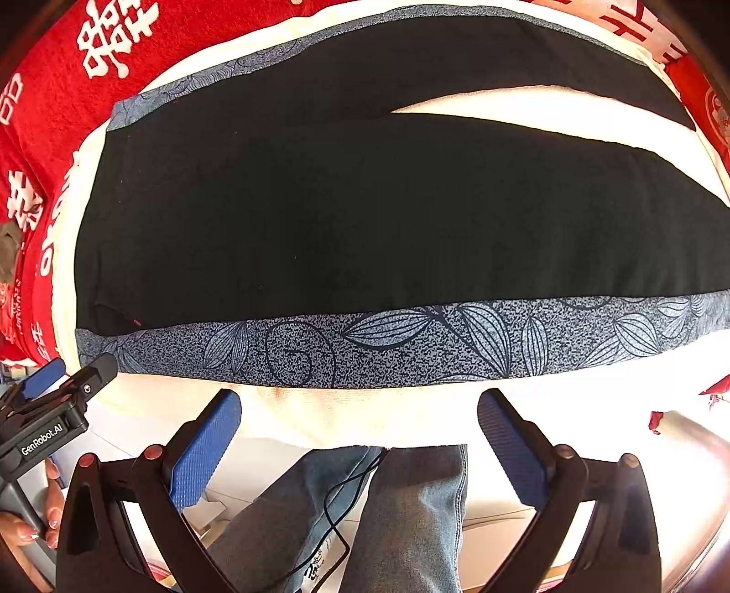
Query: Looking at this photo, what's the depth of the point at [244, 140]?
Result: Somewhere near 134 millimetres.
Query: Looking at this photo, what's the depth of the point at [360, 193]?
Result: Somewhere near 121 millimetres.
Query: Looking at this photo, what's the depth of the point at [229, 494]?
Result: Somewhere near 760 millimetres.
Query: Looking at this photo, what's the depth of the point at [416, 96]?
Result: Somewhere near 113 millimetres.
Query: Looking at this photo, what's the depth of the point at [312, 225]?
Result: Somewhere near 131 millimetres.
